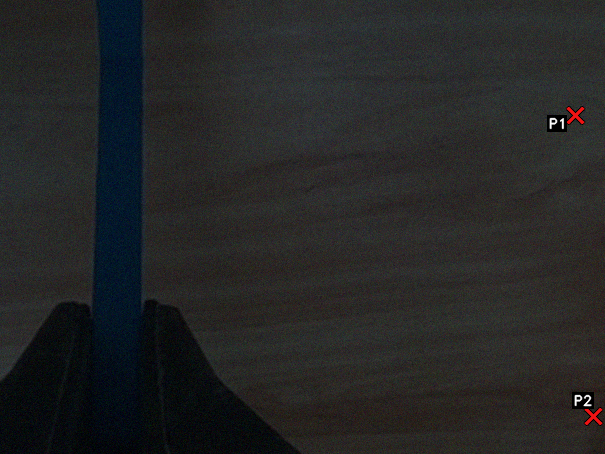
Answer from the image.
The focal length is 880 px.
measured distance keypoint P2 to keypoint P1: 0.114 meters
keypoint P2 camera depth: 0.341 meters
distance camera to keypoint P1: 0.294 meters
